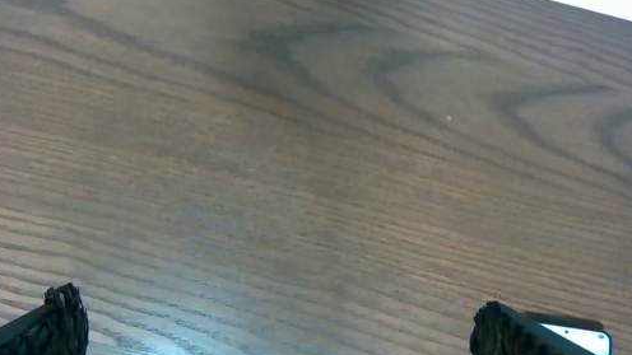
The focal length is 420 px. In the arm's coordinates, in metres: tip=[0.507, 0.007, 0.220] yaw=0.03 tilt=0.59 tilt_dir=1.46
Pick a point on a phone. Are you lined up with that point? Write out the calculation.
Phone: at (584, 332)
Going straight down, the gripper lands at: (248, 263)
Gap right in the image ≈ 0.265 m
Gap up in the image ≈ -0.053 m
Image right, in the arm's axes = (cos(yaw), sin(yaw)) = (cos(0.03), sin(0.03)) = (1.000, 0.030)
Image up, in the arm's axes = (-sin(yaw), cos(yaw)) = (-0.030, 1.000)
Move = gap right * image right + gap up * image up = 0.265 * (1.000, 0.030) + (-0.053) * (-0.030, 1.000) = (0.267, -0.045) m
Goal = tip + move = (0.507, 0.007) + (0.267, -0.045) = (0.774, -0.038) m
Length of the move = sqrt(0.267^2 + (-0.045)^2) = 0.271 m
Lined up (within 0.02 m)? 0.271 >= 0.02, so no
